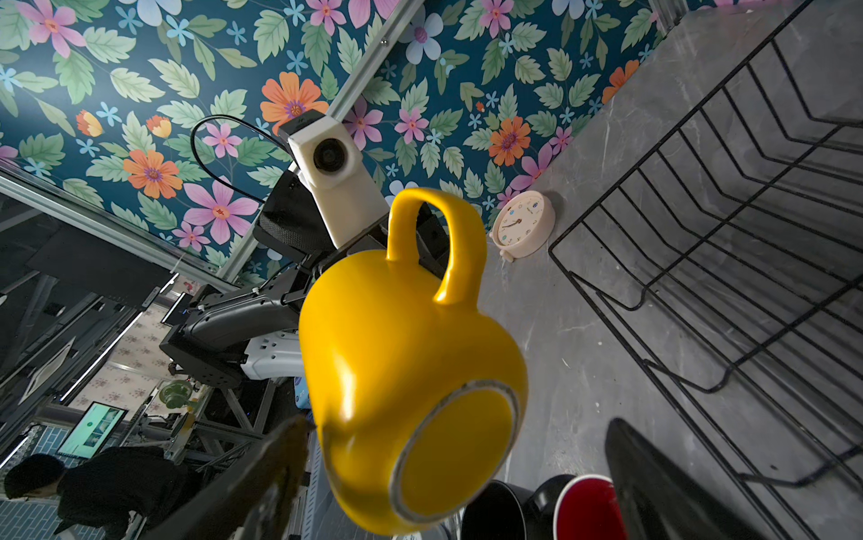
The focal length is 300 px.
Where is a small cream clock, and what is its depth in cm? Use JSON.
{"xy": [522, 227], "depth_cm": 57.1}
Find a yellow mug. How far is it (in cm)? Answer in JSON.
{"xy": [418, 372], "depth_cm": 9.3}
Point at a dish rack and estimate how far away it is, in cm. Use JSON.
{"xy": [726, 229], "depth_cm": 34.6}
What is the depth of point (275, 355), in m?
0.44
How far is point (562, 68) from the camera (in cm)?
64.2
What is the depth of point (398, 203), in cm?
14.5
